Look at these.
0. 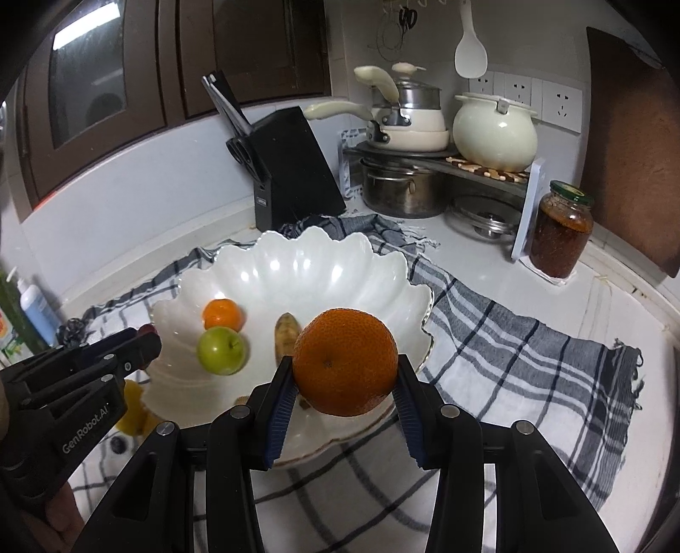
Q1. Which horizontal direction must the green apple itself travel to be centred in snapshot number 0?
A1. right

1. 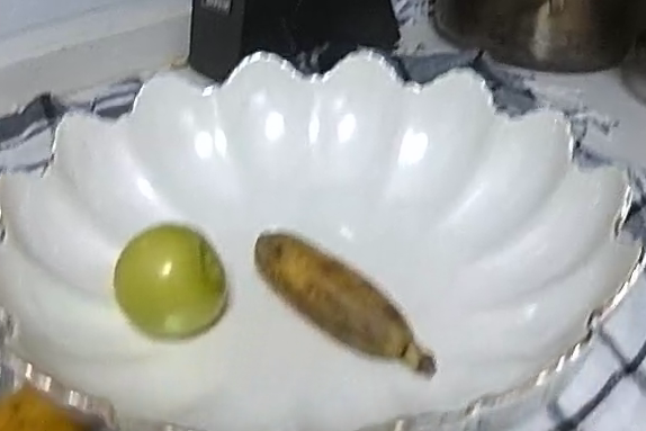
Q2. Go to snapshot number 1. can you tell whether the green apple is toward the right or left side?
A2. left

